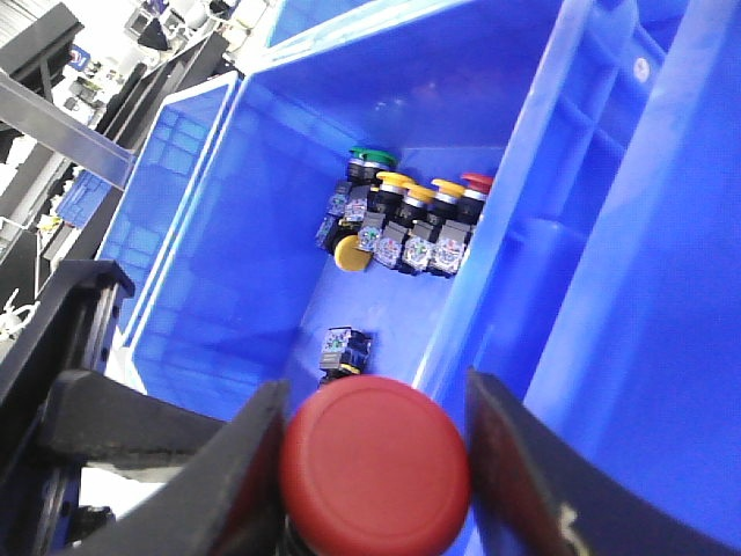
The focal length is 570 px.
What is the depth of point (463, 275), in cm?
20.1
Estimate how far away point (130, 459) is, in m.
0.157
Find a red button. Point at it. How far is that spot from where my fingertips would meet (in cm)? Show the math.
Where the fingertips would meet: pixel (378, 420), depth ≈ 11.7 cm
Red button: pixel (376, 481), depth ≈ 10.2 cm
Forward = object depth - fingertip depth = 10.2 - 11.7 = -1.5 cm
Right of the fingertips ≈ 0.0 cm
Down from the fingertips ≈ 0.7 cm
Distance = sqrt(forward^2 + right^2 + down^2) = sqrt((-1.5)^2 + 0.0^2 + 0.7^2) = 1.7 cm
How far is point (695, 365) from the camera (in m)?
0.170
